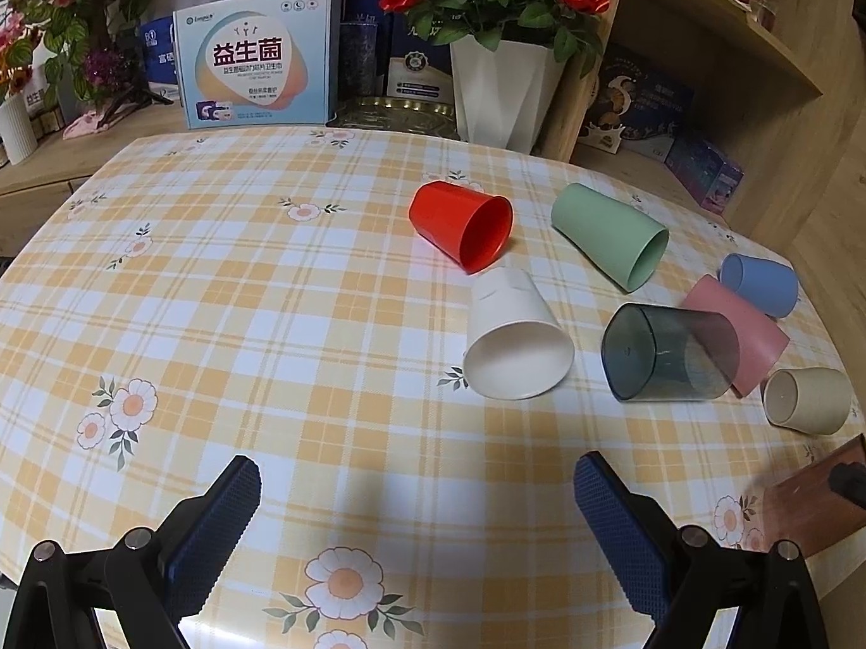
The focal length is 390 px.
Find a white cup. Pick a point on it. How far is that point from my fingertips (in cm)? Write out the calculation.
Where the fingertips would meet: at (414, 445), depth ≈ 13.1 cm
White cup: at (520, 353), depth ≈ 22.1 cm
Ahead = object depth − fingertip depth = 22.1 − 13.1 = 9.0 cm
Right of the fingertips ≈ 6.1 cm
Down from the fingertips ≈ -2.9 cm
Total distance = √(ahead² + right² + down²) = √(9.0² + 6.1² + (-2.9)²) = 11.3 cm
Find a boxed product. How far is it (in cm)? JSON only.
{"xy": [257, 59], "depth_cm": 44.6}
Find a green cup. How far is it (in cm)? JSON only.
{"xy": [626, 245], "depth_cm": 28.5}
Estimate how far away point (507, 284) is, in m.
0.23
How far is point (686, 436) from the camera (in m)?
0.23
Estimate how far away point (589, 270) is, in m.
0.34
